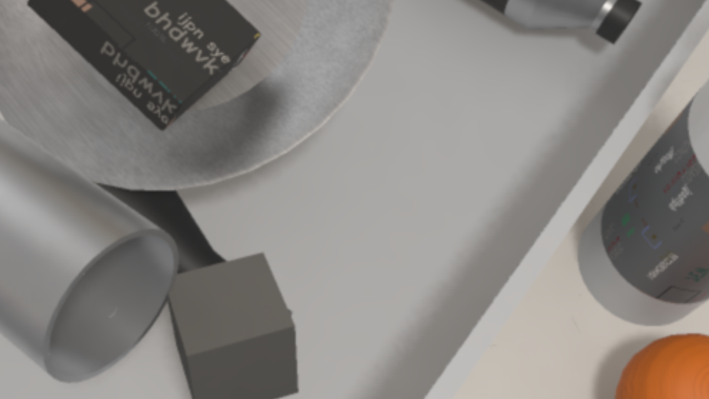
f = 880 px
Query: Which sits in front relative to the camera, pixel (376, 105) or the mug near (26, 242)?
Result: That's the mug near (26, 242).
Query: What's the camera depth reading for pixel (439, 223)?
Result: It's roughly 523 millimetres from the lens.
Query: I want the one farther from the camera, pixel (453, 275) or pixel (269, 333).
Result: Looks like pixel (453, 275).
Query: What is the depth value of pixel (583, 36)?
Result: About 593 millimetres from the camera.
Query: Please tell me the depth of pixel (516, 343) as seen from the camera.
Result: About 500 millimetres from the camera.
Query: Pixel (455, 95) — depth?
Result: It's roughly 563 millimetres from the lens.
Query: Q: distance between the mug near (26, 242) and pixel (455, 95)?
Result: Estimated: 309 millimetres.
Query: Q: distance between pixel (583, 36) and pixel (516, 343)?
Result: It comes to 220 millimetres.
